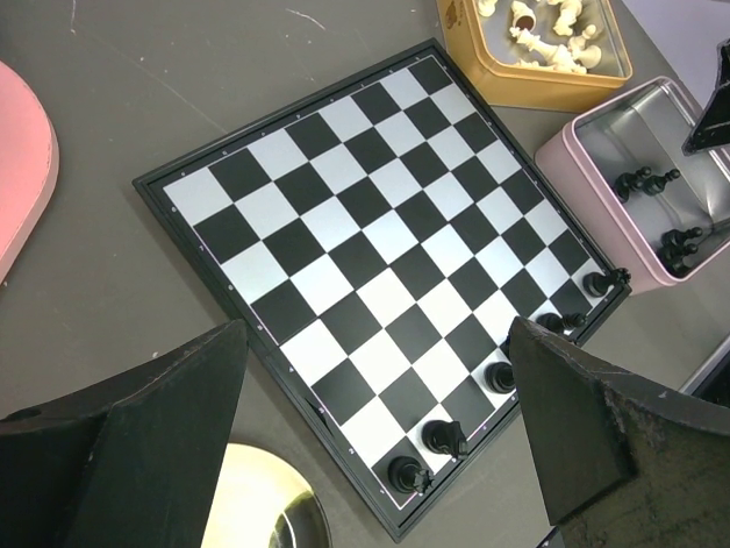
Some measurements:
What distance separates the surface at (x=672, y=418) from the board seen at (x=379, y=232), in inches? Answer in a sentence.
The estimated distance from the board seen at (x=379, y=232) to the surface at (x=672, y=418) is 12.2 in.
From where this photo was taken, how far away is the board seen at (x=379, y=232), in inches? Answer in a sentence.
Looking through the camera, the board seen at (x=379, y=232) is about 14.6 in away.
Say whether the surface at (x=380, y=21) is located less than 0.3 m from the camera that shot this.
No
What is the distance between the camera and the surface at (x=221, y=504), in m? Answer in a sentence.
The range from the camera to the surface at (x=221, y=504) is 0.297 m.
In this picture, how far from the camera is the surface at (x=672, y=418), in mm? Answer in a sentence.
The surface at (x=672, y=418) has a depth from the camera of 69 mm.
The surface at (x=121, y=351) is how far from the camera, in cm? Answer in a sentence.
Relative to the camera, the surface at (x=121, y=351) sits at a depth of 31.3 cm.
